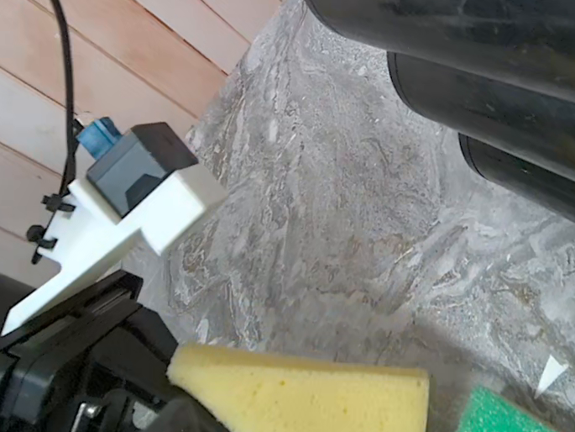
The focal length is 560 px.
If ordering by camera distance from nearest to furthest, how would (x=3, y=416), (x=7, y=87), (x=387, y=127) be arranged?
(x=3, y=416) → (x=387, y=127) → (x=7, y=87)

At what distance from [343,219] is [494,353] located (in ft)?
0.568

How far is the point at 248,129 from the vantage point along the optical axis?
0.632 metres

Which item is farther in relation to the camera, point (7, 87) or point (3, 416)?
point (7, 87)

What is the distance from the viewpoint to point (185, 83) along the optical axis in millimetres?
769

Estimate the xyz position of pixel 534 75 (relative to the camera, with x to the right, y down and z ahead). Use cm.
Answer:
(5.8, -3.0, 12.1)

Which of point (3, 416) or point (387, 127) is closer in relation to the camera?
point (3, 416)

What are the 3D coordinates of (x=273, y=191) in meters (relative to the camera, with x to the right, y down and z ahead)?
(-0.008, -0.023, 0.530)

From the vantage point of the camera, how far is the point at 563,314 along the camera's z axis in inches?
10.22

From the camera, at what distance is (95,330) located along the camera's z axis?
10.50 inches

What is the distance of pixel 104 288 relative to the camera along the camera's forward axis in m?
0.284

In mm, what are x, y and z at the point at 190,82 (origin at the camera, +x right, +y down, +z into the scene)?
(-118, -164, 770)

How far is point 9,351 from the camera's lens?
0.836 feet

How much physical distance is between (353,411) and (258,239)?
10.22 inches

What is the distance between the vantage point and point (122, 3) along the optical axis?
70.6 centimetres

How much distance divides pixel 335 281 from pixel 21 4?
486mm

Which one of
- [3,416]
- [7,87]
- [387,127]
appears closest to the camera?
[3,416]

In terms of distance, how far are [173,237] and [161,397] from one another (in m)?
0.065

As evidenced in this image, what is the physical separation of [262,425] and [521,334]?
0.126 m

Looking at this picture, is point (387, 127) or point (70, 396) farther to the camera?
point (387, 127)

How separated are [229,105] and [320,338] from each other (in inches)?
14.64

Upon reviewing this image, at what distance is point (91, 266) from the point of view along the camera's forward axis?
258mm

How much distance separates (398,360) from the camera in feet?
1.090
